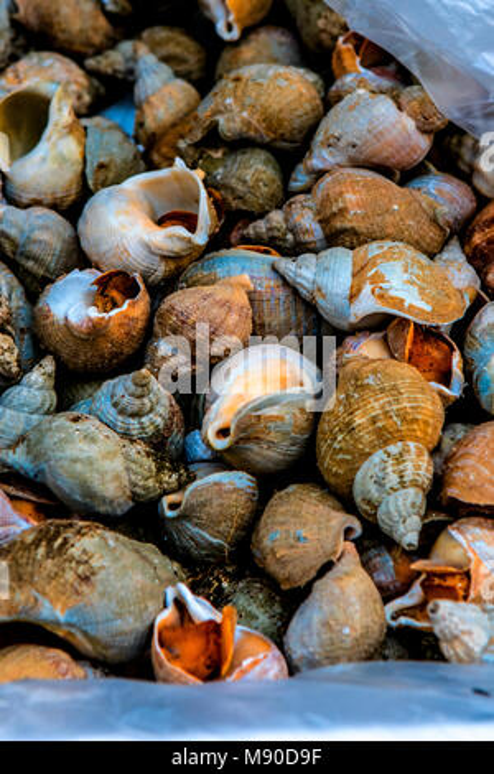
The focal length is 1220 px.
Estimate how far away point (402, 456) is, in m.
0.416
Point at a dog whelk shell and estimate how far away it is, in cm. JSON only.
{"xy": [351, 216], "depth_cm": 47.1}
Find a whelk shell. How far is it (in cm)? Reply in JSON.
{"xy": [374, 285], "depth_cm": 44.7}
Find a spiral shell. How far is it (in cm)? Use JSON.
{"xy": [382, 443], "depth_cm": 42.1}
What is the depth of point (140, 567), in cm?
40.6
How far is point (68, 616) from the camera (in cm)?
39.1
